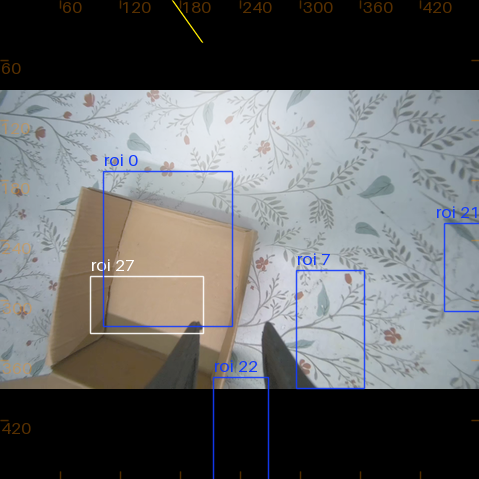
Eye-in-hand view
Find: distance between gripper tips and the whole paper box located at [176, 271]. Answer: Roughly 0.109 m.
